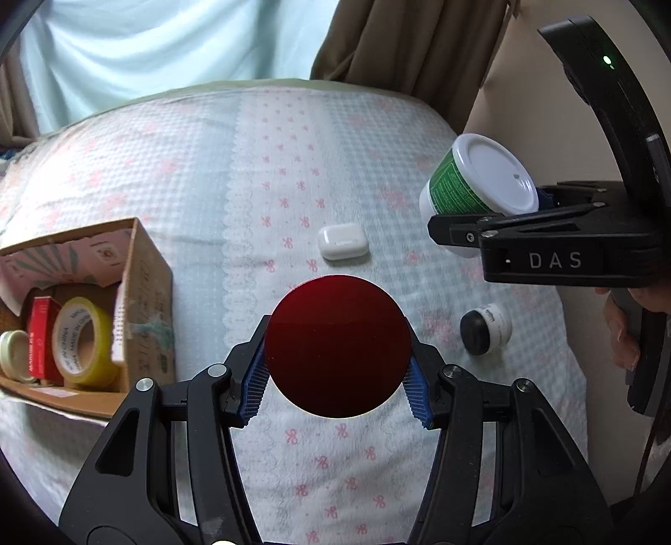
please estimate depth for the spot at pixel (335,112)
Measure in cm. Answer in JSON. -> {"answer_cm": 47}
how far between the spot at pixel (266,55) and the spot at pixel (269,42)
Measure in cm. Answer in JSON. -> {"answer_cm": 5}
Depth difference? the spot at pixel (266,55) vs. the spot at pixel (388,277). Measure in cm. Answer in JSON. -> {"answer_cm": 33}
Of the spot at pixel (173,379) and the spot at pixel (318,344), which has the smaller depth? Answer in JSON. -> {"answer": "spot at pixel (318,344)"}
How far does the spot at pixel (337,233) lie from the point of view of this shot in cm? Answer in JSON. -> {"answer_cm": 30}
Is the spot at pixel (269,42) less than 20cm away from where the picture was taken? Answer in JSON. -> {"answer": false}
